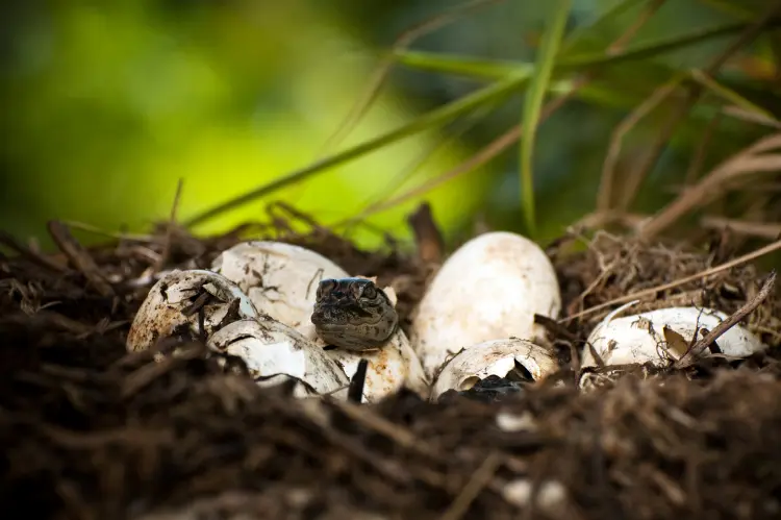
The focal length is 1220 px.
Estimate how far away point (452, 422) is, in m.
0.37
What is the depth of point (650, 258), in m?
0.56
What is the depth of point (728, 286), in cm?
52.6
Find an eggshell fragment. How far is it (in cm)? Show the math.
Pixel: (660, 340)
Opposite edges: (587, 340), (752, 333)
Apparent size = √((752 − 587)² + (340 − 333)²) = 165 px
Real size ≈ 6.5 cm
Depth = focal length × real size ÷ apparent size = 1220 × 6.5 ÷ 165 = 48.1 cm
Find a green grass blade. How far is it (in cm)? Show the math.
Pixel: (372, 145)
Opposite edges: (184, 223), (525, 79)
Apparent size = √((525 − 184)² + (223 − 79)²) = 370 px
Real size ≈ 18.6 cm
Depth = focal length × real size ÷ apparent size = 1220 × 18.6 ÷ 370 = 61.3 cm
